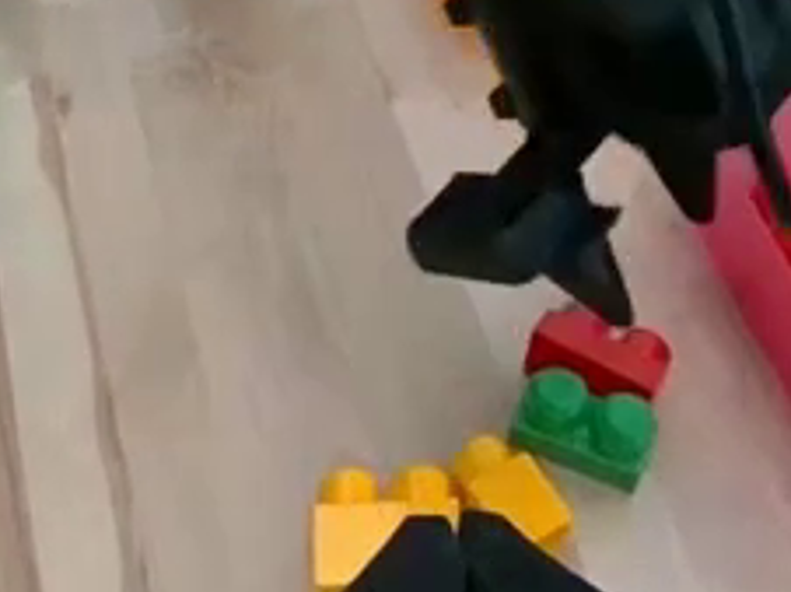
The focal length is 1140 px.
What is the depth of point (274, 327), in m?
0.575
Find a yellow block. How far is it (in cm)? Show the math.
Position in the image: (502, 478)
Endpoints: (461, 458), (572, 524)
Apparent span = √((572 - 461)² + (524 - 458)²) = 129 px
Real span ≈ 5.5 cm
Distance from the camera = focal length × real span / apparent span = 1140 × 5.5 / 129 = 48.6 cm
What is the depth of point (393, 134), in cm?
64.0
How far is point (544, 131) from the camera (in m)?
0.399
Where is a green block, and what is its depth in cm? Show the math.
Position in the image: (579, 429)
Endpoints: (523, 402), (653, 452)
Apparent span = √((653 - 523)² + (452 - 402)²) = 139 px
Real span ≈ 6.1 cm
Distance from the camera = focal length × real span / apparent span = 1140 × 6.1 / 139 = 50.0 cm
